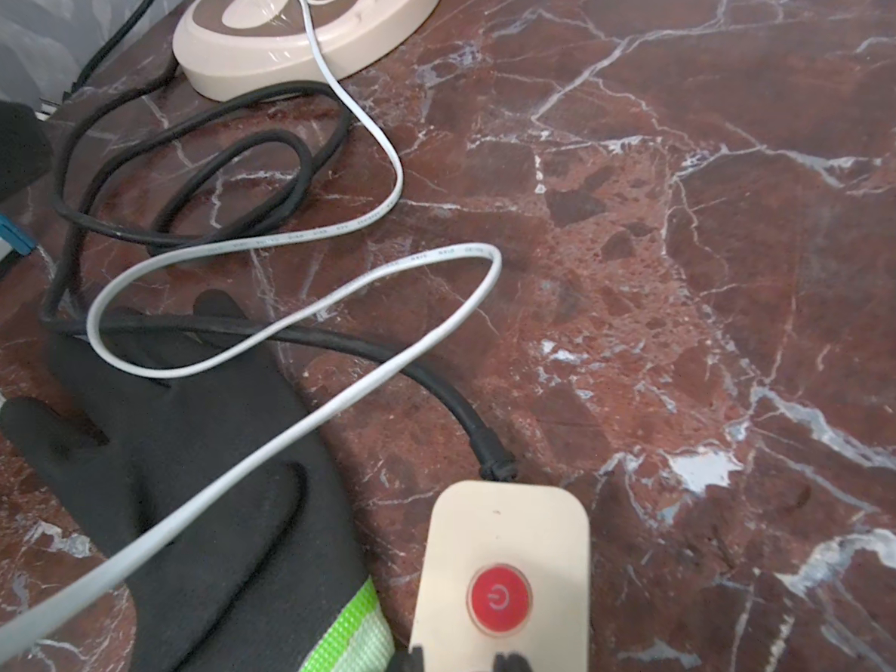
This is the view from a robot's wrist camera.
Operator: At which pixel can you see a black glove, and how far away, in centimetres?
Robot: column 227, row 564, 16.9 cm
